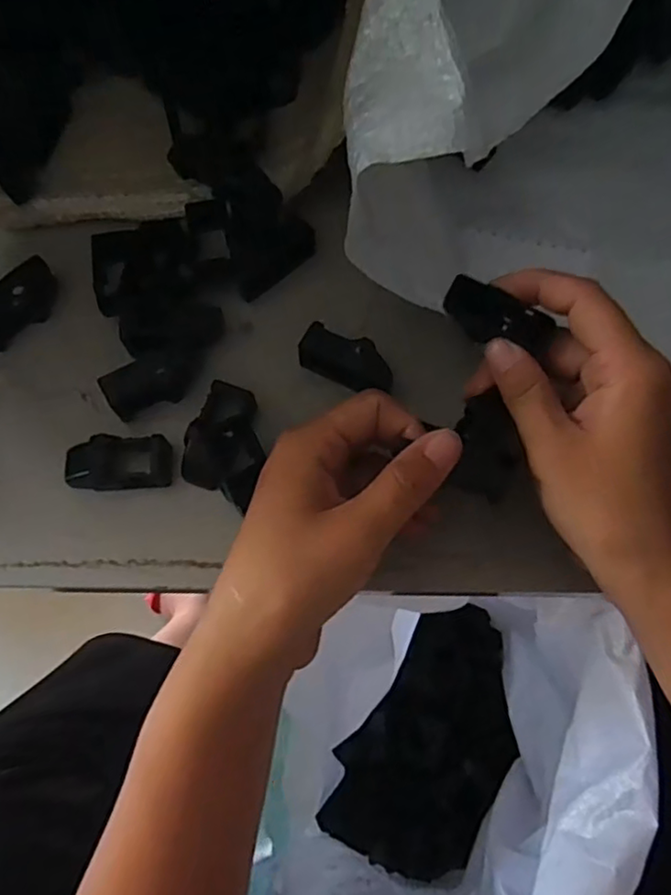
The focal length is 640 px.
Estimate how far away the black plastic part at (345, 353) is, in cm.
32.0
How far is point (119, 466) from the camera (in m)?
0.295
